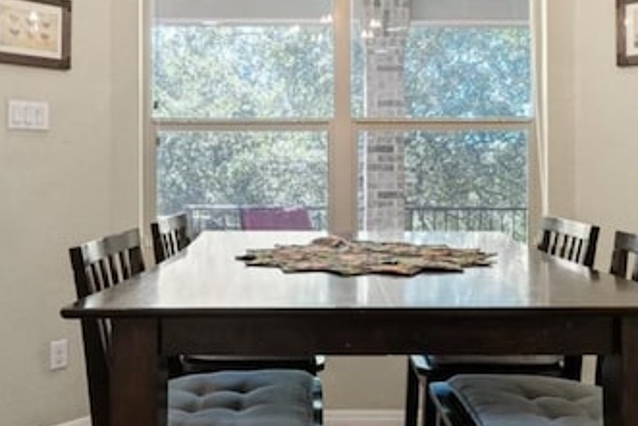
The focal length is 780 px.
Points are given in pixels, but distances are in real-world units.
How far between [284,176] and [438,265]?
5.40ft

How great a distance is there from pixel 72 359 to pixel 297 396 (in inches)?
66.3

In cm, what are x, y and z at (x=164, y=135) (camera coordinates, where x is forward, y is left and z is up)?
(344, 68, 34)

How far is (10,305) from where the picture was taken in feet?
9.97

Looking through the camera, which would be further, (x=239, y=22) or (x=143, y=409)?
(x=239, y=22)

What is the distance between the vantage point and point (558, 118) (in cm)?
337

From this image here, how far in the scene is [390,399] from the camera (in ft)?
11.2

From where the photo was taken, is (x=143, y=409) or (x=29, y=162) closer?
(x=143, y=409)

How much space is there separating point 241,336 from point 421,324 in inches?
13.1

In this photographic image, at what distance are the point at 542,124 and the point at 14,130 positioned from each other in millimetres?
2185

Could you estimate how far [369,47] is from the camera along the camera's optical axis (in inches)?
136

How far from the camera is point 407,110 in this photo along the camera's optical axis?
3.46m

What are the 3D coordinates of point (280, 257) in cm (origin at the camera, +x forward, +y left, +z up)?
(209, 10, -12)

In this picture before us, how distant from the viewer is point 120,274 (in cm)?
191

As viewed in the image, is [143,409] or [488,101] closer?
[143,409]

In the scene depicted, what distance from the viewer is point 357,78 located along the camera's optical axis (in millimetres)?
3452

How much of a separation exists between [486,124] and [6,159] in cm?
200

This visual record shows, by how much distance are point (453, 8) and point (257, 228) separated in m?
1.31

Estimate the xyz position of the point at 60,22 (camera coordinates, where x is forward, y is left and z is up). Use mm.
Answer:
(3138, 1051, 778)

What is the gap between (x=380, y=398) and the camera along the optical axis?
3.41 m

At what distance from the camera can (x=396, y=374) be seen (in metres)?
3.41

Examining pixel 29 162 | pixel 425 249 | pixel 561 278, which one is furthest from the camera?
pixel 29 162

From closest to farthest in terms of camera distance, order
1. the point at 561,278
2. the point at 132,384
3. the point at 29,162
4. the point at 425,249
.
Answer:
the point at 132,384, the point at 561,278, the point at 425,249, the point at 29,162
